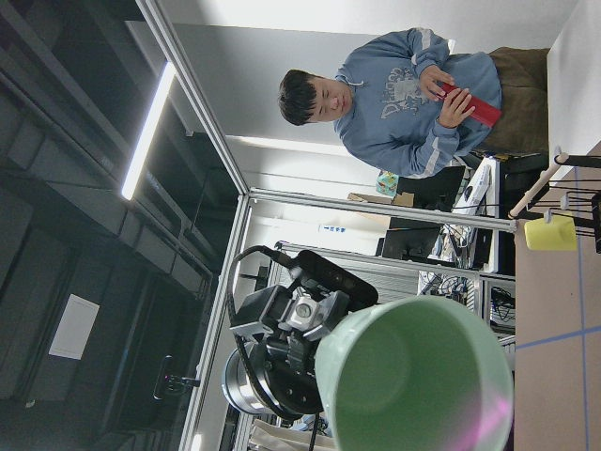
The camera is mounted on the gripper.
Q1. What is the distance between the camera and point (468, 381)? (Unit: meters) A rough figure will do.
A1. Its depth is about 0.19 m.

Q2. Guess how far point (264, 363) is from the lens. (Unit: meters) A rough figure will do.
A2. Roughly 0.34 m from the viewpoint.

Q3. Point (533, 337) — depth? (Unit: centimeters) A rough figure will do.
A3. Somewhere near 118 cm.

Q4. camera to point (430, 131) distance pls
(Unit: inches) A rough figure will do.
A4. That's 64 in.

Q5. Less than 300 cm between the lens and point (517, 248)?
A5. Yes.

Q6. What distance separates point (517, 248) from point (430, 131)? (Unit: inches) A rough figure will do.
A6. They're about 21 in apart.

